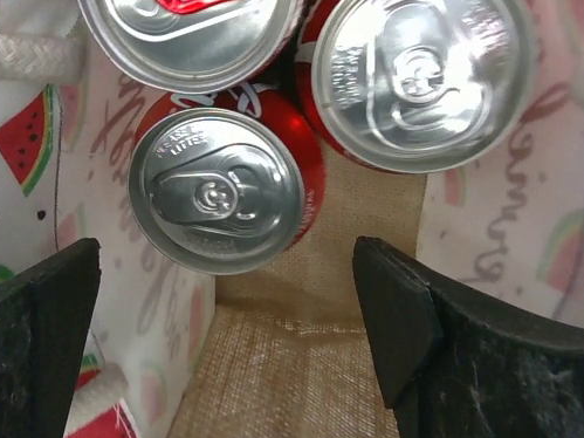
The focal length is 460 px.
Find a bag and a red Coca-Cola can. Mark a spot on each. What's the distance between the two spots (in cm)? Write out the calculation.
Bag: at (281, 391), depth: about 17.8 cm
Red Coca-Cola can: at (228, 172), depth: about 13.3 cm
Offset across the image: about 8.5 cm
Depth offset = 17.8 - 13.3 = 4.5 cm
Straight-line distance = sqrt(offset across the image^2 + depth offset^2) = sqrt(8.5^2 + 4.5^2) = 9.6 cm
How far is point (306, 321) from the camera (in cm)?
27.2
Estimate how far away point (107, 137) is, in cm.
16.5
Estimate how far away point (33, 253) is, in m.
0.136
